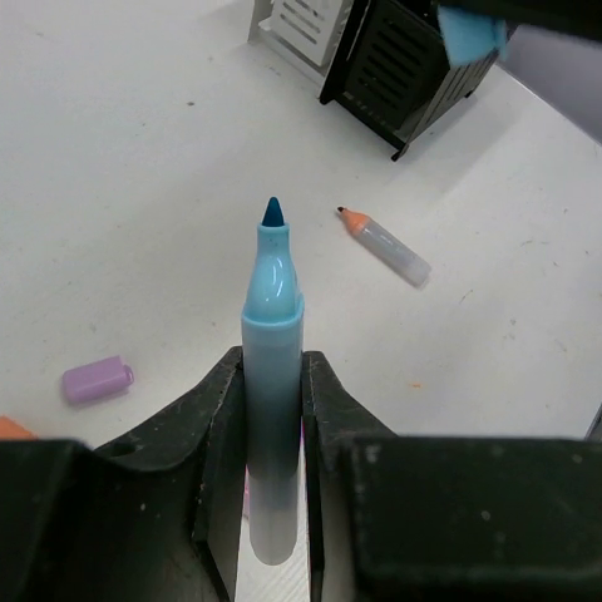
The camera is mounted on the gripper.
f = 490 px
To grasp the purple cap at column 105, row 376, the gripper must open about 1.0 inches.
